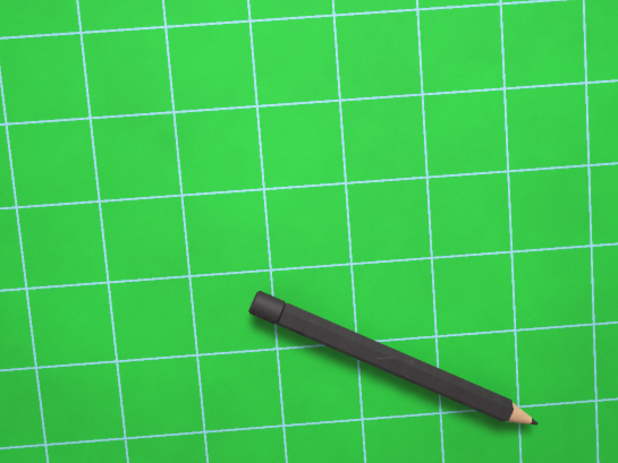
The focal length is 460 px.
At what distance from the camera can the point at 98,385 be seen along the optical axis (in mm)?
213

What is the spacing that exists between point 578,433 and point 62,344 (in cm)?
23.8

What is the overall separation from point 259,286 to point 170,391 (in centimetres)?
6.2

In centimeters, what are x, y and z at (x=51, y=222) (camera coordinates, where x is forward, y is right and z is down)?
(20.7, -11.2, -0.4)

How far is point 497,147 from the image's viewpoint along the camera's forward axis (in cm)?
20.1

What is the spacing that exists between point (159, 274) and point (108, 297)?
25 mm

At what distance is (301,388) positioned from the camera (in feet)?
0.695

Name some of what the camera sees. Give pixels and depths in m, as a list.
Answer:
- pencil [387, 359]: 0.199 m

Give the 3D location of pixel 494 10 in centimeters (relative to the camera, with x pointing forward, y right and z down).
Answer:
(19.6, 8.0, -9.5)

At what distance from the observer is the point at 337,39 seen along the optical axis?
0.649 feet

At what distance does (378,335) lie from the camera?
209 millimetres

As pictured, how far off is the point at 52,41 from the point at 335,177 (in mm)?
134

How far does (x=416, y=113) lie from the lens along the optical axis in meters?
0.200

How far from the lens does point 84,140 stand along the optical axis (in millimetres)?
203

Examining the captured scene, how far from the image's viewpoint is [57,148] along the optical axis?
0.669 feet
